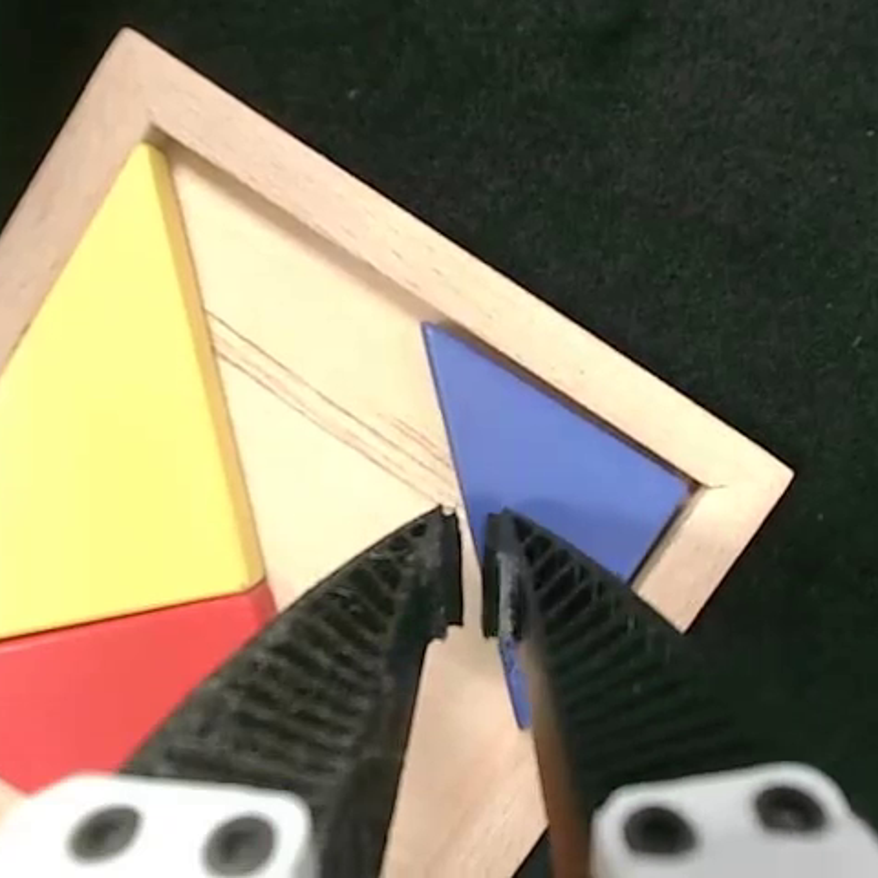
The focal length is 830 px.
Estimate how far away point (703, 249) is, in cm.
13.6
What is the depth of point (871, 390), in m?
0.14
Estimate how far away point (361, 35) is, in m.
0.13
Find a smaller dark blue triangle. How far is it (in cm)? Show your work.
Pixel: (547, 467)
Edge pixels: (474, 541), (560, 403)
Apparent size = √((560 - 474)² + (541 - 403)²) = 163 px
Actual size ≈ 2.6 cm
Depth = focal length · actual size / apparent size = 830 · 2.6 / 163 = 13.2 cm
